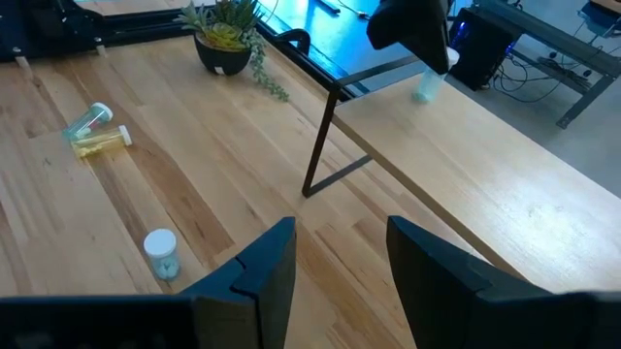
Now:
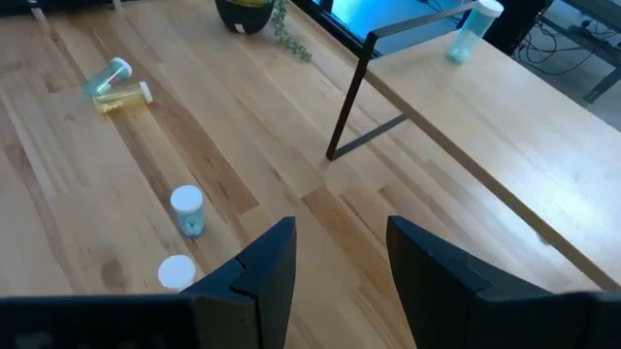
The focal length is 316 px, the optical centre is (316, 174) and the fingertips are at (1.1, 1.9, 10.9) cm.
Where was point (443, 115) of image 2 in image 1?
[406, 156]
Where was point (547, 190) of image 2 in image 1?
[502, 224]
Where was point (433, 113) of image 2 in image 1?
[395, 154]
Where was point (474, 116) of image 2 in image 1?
[436, 155]
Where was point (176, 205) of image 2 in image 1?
[149, 249]
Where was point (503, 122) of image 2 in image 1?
[461, 160]
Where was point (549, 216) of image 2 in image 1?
[505, 251]
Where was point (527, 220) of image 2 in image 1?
[485, 255]
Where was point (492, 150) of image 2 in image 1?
[450, 187]
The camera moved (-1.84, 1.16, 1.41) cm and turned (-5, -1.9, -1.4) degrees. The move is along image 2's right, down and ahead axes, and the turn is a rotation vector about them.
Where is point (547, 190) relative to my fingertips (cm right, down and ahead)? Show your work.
In image 1: (502, 224)
Lens distortion: small
Corrected for the turn = (502, 224) rotated by (5, 1.9, 1.4) degrees = (513, 201)
Shift in x = 513 − 547 = -34 px
Pixels from centre = 513 − 316 = 197 px
Depth = (focal length × move right − pixels from centre × move ahead) / shift = (316 × (-1.84) − 197 × 1.41) / (-34) = (-581.44 − 277.77) / (-34) = -859.21 / (-34) = 25.3 cm
Right of the camera ≈ 18.7 cm
Down from the camera ≈ 1.3 cm
From the fingertips = (right, down, depth) − fingertips = (18.7, 1.3, 25.3) − (1.1, 1.9, 10.9) = (17.6, -0.6, 14.4) cm
Between the fingers? no
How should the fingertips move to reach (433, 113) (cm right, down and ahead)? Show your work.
In image 1: (395, 154)
Lens distortion: small
Corrected for the turn = (395, 154) rotated by (5, 1.9, 1.4) degrees = (408, 128)
Shift in x = 408 − 433 = -25 px
Pixels from centre = 408 − 316 = 92 px
Depth = (focal length × move right − pixels from centre × move ahead) / shift = (316 × (-1.84) − 92 × 1.41) / (-25) = (-581.44 − 129.72) / (-25) = -711.16 / (-25) = 28.4 cm
Right of the camera = (x − centre x) × depth / focal length = (433 − 316) × 28.4 / 316 = 10.5 cm
Down from the camera = (y − centre y) × depth / focal length = (113 − 174) × 28.4 / 316 = -5.5 cm
From the fingertips = (right, down, depth) − fingertips = (10.5, -5.5, 28.4) − (1.1, 1.9, 10.9) = (9.4, -7.4, 17.5) cm
Between the fingers? no
